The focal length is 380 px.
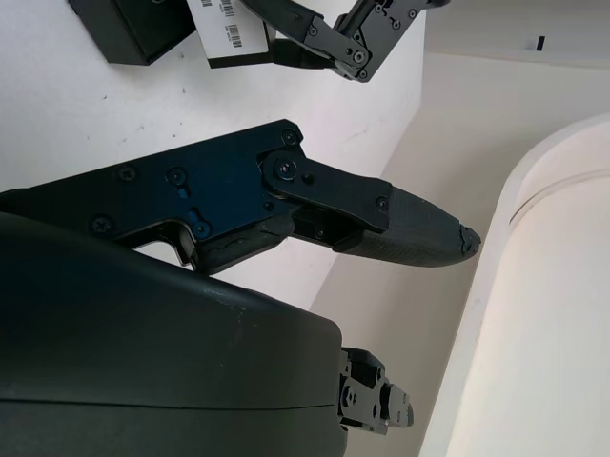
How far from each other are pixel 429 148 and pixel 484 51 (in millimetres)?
512

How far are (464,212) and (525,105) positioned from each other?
44.8 centimetres

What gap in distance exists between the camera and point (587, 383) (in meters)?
0.724

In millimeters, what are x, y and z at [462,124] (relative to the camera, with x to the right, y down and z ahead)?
(488, -344, 1214)

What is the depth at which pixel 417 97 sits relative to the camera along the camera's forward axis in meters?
0.900

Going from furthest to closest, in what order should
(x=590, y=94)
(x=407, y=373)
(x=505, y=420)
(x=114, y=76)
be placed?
(x=590, y=94), (x=407, y=373), (x=505, y=420), (x=114, y=76)

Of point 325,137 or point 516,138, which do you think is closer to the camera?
point 325,137

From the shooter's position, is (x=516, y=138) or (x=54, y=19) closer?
(x=54, y=19)

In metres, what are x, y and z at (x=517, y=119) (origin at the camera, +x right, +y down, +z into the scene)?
(0.636, -0.344, 1.159)

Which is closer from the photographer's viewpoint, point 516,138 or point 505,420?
point 505,420

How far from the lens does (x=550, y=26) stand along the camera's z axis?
1.365m

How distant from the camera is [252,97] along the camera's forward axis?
367 mm

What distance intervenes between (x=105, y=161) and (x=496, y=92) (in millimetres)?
1313

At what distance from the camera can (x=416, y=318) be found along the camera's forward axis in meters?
0.915

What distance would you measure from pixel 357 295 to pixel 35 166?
2.774 ft

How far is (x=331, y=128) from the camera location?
1.781 ft

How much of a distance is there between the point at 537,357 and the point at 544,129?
2.284 ft

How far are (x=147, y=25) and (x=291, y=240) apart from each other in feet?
1.178

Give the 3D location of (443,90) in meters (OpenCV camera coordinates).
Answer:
(0.462, -0.491, 1.318)

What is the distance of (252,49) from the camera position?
0.780 ft

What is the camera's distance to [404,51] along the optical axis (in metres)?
0.723

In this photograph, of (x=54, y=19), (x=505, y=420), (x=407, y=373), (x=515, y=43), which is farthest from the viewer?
(x=515, y=43)

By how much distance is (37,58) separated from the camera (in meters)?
0.201
